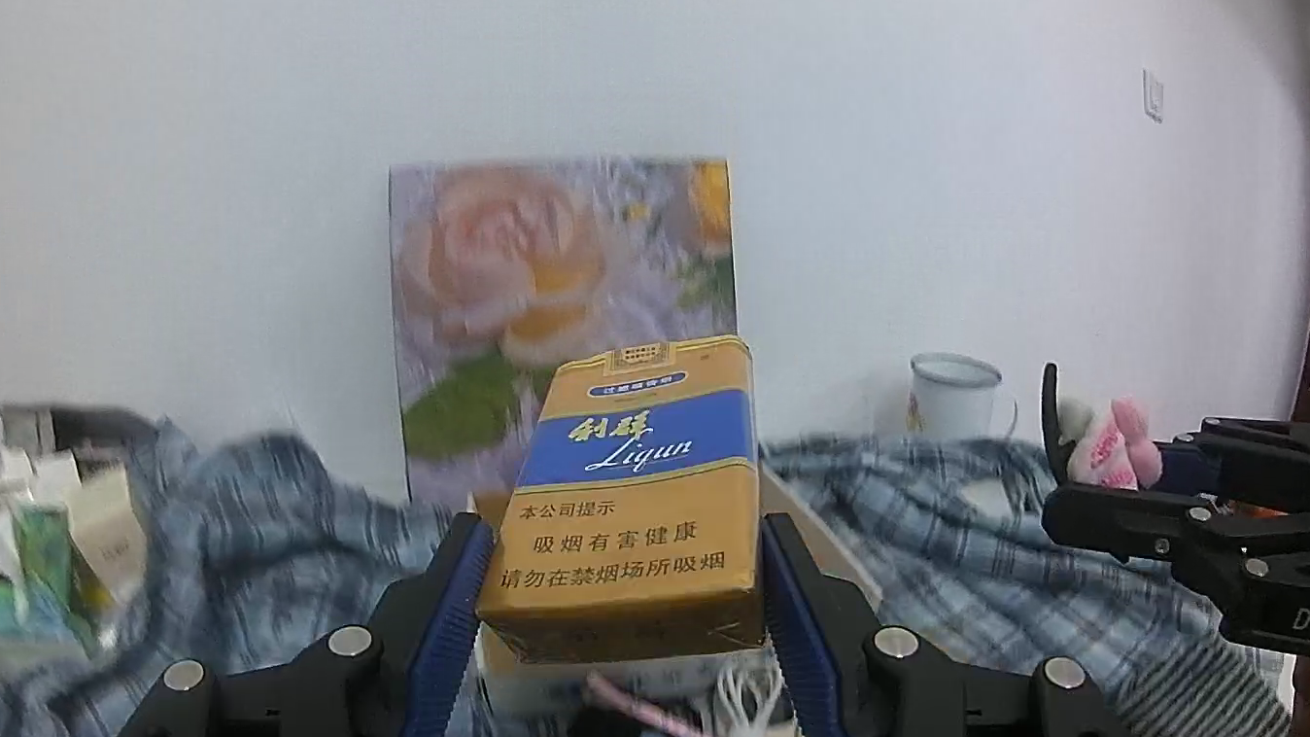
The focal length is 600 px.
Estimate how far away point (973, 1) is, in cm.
56.6
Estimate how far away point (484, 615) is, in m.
0.10
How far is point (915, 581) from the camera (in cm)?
38.7
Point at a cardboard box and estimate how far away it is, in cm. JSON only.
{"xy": [625, 549], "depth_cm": 10.5}
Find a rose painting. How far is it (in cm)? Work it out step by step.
Location: (534, 269)
Opposite edges: (396, 338), (735, 324)
Span in pixels = sqrt((735 - 396)^2 + (338 - 324)^2) = 339 px
Real span ≈ 29.7 cm
Distance from the camera = focal length * real span / span in pixels = 600 * 29.7 / 339 = 52.6 cm
